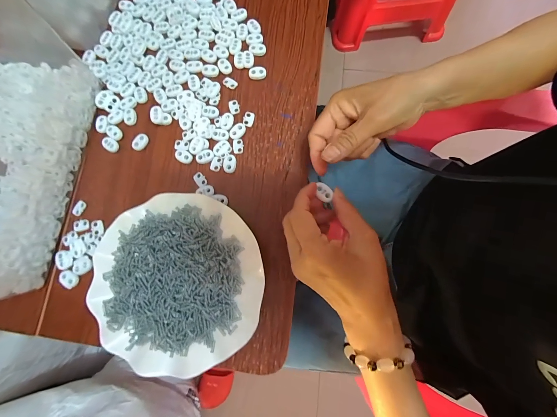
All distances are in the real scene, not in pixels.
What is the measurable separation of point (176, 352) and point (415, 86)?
0.352 m

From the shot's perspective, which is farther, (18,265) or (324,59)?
(324,59)

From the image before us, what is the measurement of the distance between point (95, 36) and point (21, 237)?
0.285 meters

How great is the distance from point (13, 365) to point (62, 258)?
1.337 feet

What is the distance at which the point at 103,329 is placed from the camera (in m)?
0.262

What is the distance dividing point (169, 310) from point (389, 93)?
1.021ft

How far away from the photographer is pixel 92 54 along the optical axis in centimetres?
33.7

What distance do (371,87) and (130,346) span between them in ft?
1.175

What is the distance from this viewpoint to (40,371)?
1.822ft

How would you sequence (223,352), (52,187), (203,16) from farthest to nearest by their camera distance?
(203,16)
(52,187)
(223,352)

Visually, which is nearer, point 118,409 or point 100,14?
point 100,14

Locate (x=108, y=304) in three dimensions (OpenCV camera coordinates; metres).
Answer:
(-0.184, 0.104, 0.269)

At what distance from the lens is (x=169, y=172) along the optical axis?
0.313m

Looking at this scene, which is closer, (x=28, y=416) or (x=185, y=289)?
(x=185, y=289)

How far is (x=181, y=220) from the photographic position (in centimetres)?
28.2

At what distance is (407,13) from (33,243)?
3.509 ft

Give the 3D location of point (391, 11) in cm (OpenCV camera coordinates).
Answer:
(35.1, -61.3, 77.1)

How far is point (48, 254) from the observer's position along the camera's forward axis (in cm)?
29.1

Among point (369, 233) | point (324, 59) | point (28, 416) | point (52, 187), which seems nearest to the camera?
point (369, 233)

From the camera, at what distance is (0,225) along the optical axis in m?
0.283

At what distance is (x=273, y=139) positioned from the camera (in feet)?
1.026

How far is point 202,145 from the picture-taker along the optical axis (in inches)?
12.06

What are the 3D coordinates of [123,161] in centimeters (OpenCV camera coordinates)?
(-19.8, -6.1, 31.7)
